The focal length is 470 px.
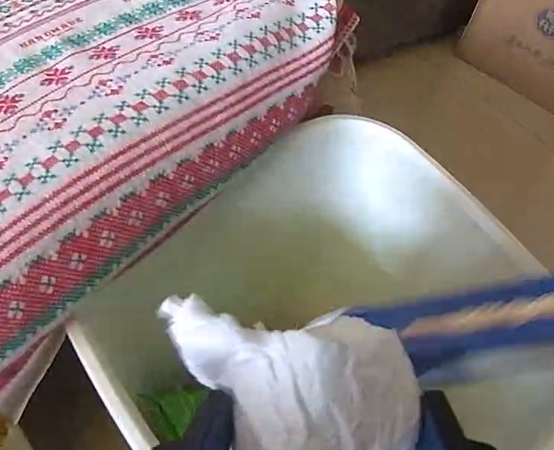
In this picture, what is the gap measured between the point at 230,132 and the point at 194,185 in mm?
30

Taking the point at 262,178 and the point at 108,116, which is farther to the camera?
the point at 262,178

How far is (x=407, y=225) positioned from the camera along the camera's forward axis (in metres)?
0.306

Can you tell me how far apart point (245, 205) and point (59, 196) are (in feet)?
0.463

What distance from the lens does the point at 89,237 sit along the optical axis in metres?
0.158

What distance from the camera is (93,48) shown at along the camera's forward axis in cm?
21.6

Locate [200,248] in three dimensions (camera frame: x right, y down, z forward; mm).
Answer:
(-45, 13, 277)

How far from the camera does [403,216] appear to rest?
30.5 centimetres

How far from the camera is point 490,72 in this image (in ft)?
3.115

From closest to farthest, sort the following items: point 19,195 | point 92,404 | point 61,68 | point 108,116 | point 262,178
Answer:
1. point 19,195
2. point 108,116
3. point 61,68
4. point 262,178
5. point 92,404

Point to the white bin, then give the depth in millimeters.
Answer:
(420,186), 285 millimeters

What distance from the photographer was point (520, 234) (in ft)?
2.067

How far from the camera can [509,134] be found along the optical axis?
80.8cm

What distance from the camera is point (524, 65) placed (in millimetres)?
887

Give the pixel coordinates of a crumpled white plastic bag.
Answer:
(313, 409)

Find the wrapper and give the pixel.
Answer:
(497, 317)

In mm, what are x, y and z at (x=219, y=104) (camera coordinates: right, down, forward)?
(-25, -53, 200)

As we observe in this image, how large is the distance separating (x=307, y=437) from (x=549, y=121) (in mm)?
1031

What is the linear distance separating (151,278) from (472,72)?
0.934m

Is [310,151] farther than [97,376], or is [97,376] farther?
[310,151]
